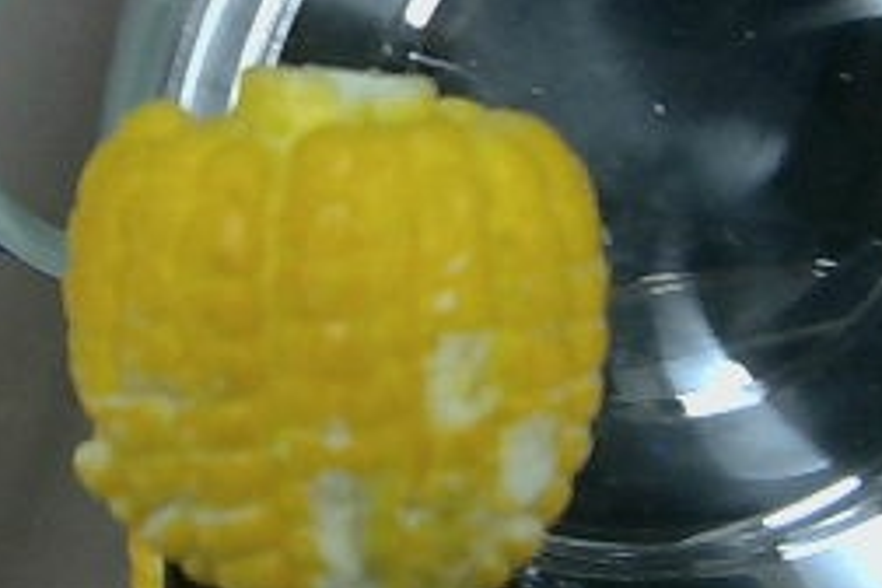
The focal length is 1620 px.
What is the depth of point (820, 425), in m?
0.38
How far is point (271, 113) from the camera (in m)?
0.14
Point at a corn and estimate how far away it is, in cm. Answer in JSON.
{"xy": [341, 285], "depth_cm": 12.7}
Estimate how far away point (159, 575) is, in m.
0.14
